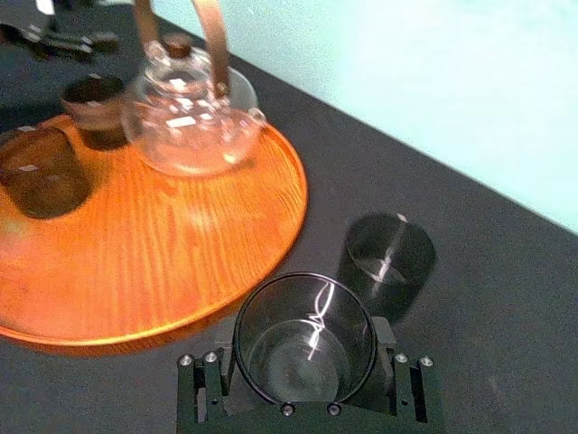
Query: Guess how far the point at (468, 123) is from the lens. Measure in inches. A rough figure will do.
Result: 15 in
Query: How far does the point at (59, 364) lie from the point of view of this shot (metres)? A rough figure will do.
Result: 0.24 m
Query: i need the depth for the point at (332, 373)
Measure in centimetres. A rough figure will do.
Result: 19 cm
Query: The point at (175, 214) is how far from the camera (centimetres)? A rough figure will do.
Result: 34 cm
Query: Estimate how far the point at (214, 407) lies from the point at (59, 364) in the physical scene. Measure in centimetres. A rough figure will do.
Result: 17 cm
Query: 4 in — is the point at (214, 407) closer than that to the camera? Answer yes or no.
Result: no
